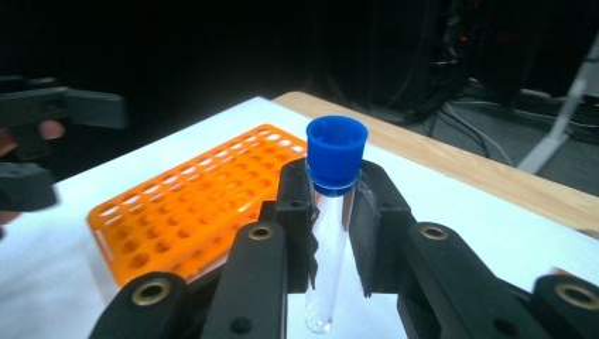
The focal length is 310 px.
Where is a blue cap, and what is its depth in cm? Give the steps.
Location: (338, 134)
Opposite edges: (336, 116), (336, 194)
Size in the image = 194 - 116 = 78 px
Physical size: about 1.9 cm
Distance from the camera = focal length * physical size / size in the image = 310 * 1.9 / 78 = 7.6 cm
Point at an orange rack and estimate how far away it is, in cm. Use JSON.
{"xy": [165, 226], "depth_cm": 28.8}
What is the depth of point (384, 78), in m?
1.506
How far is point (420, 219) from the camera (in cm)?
33.0
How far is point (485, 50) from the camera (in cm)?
173.0
